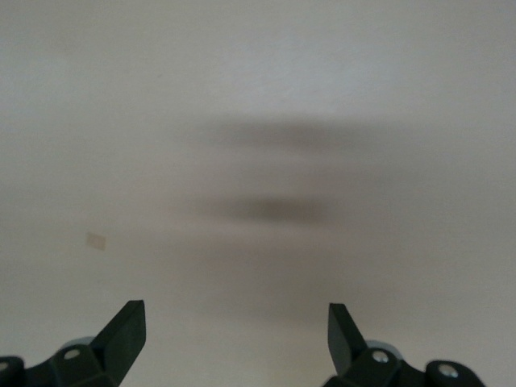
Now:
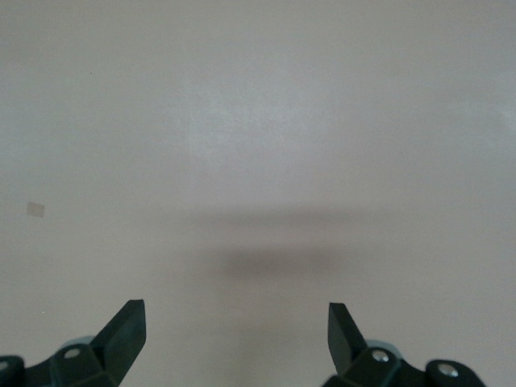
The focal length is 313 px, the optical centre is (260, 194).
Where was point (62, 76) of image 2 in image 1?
[123, 77]
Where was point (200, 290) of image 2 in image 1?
[285, 347]
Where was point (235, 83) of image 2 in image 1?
[362, 98]
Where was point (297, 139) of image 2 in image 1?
[441, 181]
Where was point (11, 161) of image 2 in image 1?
[66, 184]
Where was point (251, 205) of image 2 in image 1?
[363, 260]
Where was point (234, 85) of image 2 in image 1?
[360, 100]
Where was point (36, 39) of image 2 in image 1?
[89, 24]
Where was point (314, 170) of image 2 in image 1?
[456, 224]
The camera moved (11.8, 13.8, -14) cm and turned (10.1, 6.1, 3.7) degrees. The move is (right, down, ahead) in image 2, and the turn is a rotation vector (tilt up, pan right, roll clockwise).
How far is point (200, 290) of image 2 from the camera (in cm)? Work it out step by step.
Same point in image 1: (285, 347)
Lens distortion: small
Without the rotation = (285, 347) rotated by (-10.1, -6.1, -3.7) degrees = (265, 421)
Parallax in y = 421 - 290 = 131 px
Pixels from centre = 421 - 194 = 227 px
Depth = (focal length * move down - pixels from centre * move ahead) / parallax = (313 * 13.8 - 227 * (-14)) / 131 = (4319.4 - (-3178)) / 131 = 7497.4 / 131 = 57.2 cm
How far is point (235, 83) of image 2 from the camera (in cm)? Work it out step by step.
Same point in image 1: (362, 98)
Lens distortion: small
Without the rotation = (362, 98) rotated by (-10.1, -6.1, -3.7) degrees = (319, 153)
Parallax in x = 319 - 235 = 84 px
Pixels from centre = 319 - 260 = 59 px
Depth = (focal length * move right - pixels from centre * move ahead) / parallax = (313 * 11.8 - 59 * (-14)) / 84 = (3693.4 - (-826)) / 84 = 4519.4 / 84 = 53.8 cm
